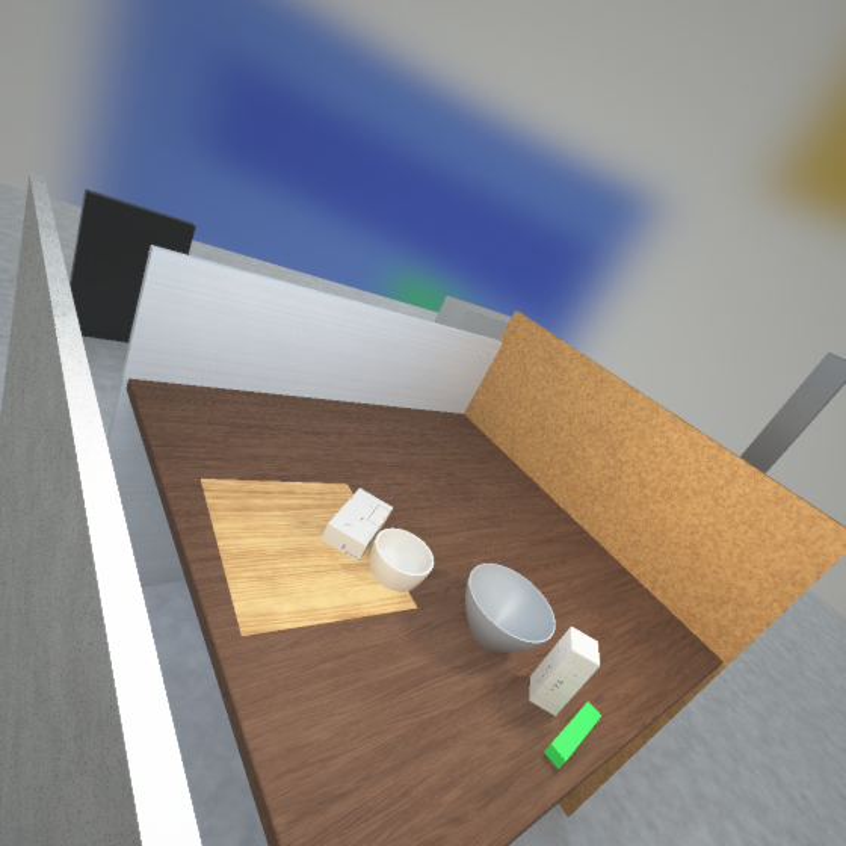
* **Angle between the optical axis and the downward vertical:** 67 deg
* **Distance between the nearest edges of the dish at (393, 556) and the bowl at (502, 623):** 6.9 cm
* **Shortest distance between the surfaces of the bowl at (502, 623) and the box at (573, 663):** 1.3 cm
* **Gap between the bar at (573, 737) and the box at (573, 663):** 2.1 cm
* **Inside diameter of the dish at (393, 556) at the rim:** 11.0 cm
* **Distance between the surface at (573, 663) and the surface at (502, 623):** 18.2 cm
